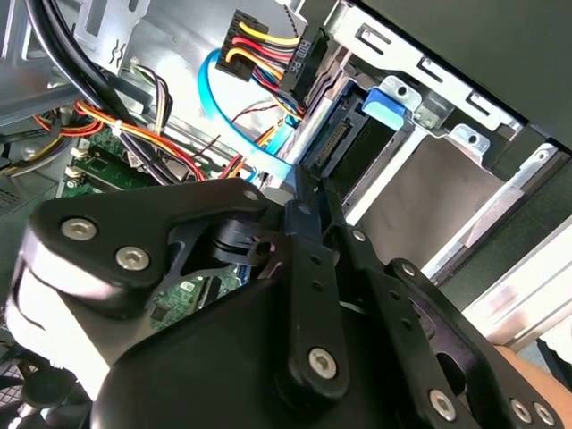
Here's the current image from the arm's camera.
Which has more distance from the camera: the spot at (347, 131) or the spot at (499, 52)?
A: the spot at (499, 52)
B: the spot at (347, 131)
B
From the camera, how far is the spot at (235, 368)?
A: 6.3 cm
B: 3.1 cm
A
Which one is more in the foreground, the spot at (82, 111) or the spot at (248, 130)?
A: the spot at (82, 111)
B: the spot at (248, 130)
A
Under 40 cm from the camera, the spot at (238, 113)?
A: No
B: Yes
B
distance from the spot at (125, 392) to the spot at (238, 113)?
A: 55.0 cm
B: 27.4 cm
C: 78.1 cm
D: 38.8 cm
B
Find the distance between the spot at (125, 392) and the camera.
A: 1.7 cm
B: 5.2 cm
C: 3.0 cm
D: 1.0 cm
B
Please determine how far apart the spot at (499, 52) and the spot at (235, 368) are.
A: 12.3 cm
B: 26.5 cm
A
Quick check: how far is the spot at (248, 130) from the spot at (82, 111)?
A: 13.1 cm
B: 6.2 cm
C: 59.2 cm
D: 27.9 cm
A
